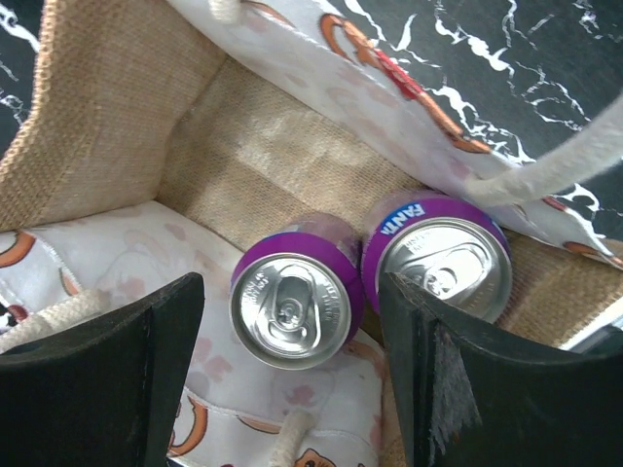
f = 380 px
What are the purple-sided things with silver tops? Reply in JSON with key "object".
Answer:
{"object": "drink cans"}
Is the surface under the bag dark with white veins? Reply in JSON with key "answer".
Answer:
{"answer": "yes"}
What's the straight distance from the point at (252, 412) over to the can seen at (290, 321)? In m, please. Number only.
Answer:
0.050
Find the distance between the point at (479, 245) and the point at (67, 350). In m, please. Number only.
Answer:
0.140
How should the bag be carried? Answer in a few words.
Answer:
By its rope handles
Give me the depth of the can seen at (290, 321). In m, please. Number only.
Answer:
0.162
